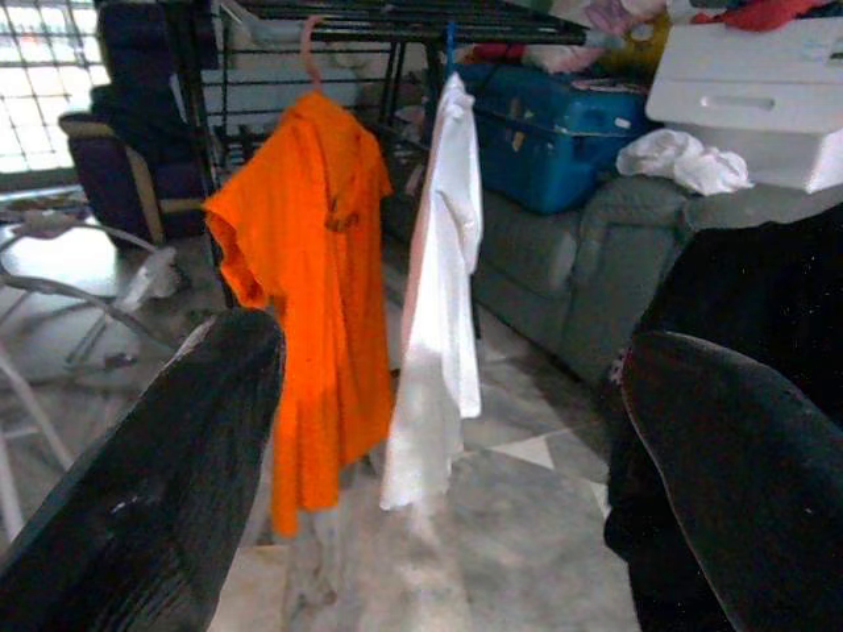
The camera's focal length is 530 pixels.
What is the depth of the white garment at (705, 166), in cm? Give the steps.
True size ≈ 22.8 cm
Opposite edges: (628, 147), (748, 177)
Apparent size = sqrt((748 - 628)^2 + (177 - 147)^2) = 124 px
Depth = focal length * true size / apparent size = 530 * 22.8 / 124 = 97.5 cm
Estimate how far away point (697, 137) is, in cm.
105.5
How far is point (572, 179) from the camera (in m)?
1.166
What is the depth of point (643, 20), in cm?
122.4
